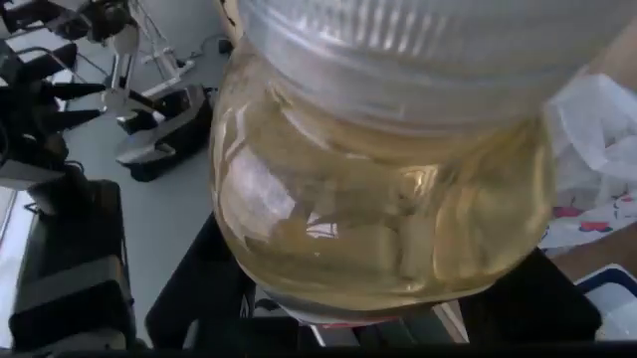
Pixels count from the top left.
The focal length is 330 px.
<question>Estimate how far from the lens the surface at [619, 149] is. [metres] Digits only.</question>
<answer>0.422</answer>
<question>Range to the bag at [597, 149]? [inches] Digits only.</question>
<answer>17.3</answer>
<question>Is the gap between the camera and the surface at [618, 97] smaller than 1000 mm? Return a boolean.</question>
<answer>True</answer>
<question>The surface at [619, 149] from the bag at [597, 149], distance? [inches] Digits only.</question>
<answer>0.9</answer>
